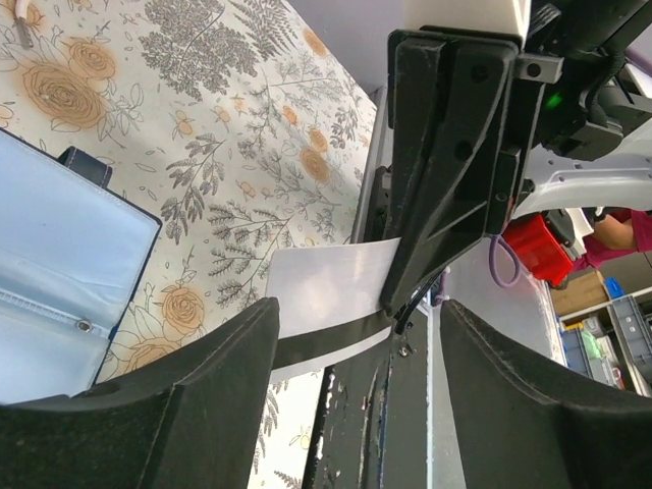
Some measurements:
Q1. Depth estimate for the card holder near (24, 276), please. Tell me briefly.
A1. It's 0.201 m away.

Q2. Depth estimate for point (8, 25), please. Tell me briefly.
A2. It's 0.262 m away.

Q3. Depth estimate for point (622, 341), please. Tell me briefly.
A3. It's 3.606 m away.

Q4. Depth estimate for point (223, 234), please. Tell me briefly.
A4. It's 0.311 m away.

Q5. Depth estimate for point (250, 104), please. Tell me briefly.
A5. It's 0.400 m away.

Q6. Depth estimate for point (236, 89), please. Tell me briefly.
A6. It's 0.396 m away.

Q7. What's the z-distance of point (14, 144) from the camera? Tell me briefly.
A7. Approximately 0.215 m.

